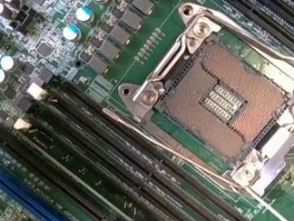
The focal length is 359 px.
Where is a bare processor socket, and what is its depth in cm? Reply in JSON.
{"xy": [223, 101], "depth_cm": 20.0}
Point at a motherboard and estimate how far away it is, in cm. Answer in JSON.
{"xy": [83, 28], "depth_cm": 20.6}
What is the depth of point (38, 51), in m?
0.211
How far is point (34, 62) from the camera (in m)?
0.212
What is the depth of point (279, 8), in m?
0.187
